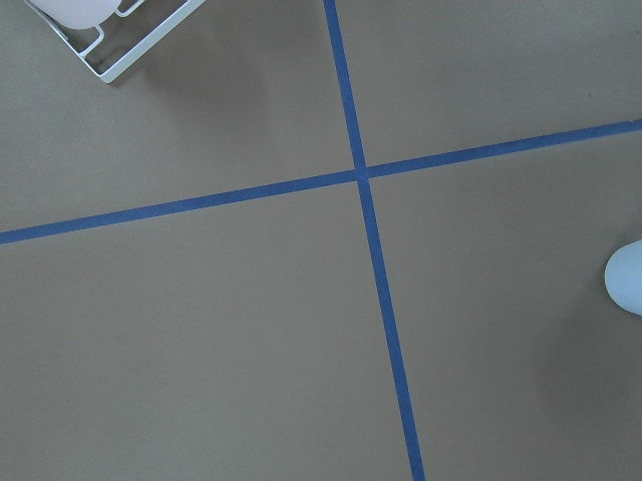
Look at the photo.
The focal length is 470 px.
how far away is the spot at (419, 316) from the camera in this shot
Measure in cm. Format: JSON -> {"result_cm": 39.1}
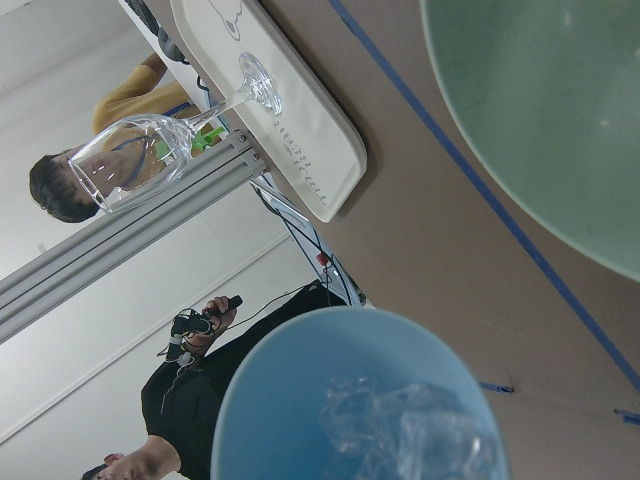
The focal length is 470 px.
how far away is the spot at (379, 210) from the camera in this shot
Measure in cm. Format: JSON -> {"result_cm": 42.2}
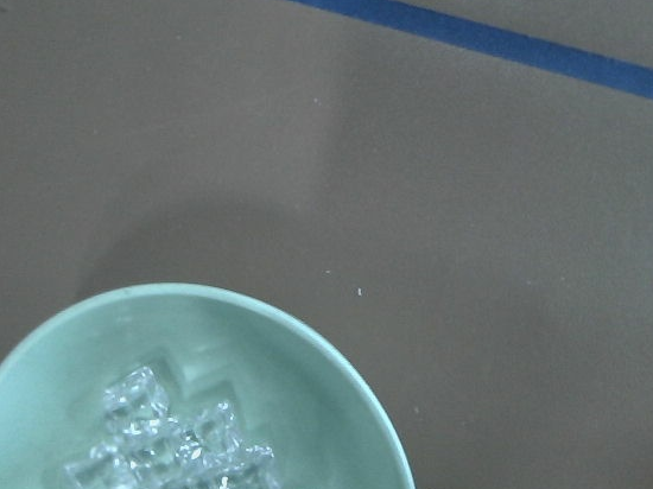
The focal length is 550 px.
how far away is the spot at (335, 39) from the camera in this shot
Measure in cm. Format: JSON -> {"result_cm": 20.1}
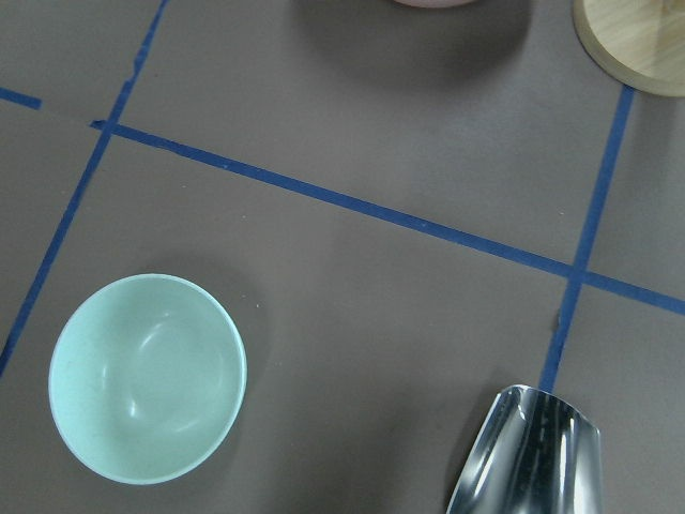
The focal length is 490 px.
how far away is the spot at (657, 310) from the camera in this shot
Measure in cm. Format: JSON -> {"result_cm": 35.5}
